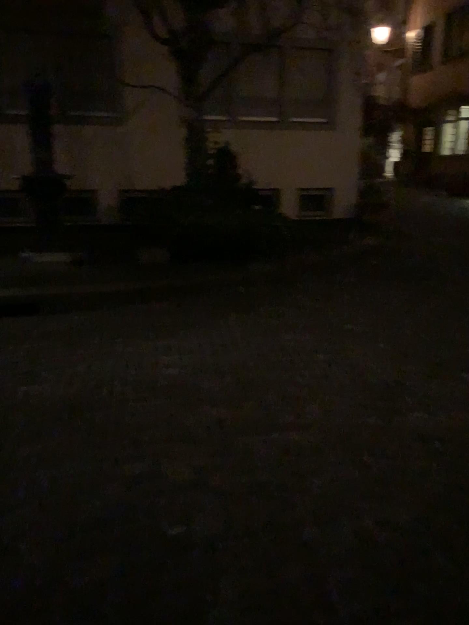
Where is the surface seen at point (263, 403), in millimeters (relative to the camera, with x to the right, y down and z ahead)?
(172, 553, 2953)

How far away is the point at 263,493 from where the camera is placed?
2.15 m

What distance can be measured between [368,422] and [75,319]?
2.74 metres

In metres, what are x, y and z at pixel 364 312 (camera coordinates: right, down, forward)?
(1.17, 0.06, 4.64)

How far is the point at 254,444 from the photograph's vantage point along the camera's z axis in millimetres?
2521

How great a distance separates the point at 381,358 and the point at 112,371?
71.7 inches

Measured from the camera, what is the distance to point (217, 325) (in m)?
4.32

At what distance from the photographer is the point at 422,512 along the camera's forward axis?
80.1 inches

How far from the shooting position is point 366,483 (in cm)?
222

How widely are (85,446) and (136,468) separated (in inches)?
12.9

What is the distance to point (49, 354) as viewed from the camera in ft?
12.0

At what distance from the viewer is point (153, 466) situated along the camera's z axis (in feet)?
7.64

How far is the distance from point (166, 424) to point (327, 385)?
1.05 metres

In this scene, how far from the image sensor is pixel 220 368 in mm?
3428

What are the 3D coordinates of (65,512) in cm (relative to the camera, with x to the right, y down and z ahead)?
(-65, 80, 201)

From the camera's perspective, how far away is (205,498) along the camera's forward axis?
2113mm

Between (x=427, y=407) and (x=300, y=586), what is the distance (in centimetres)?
154
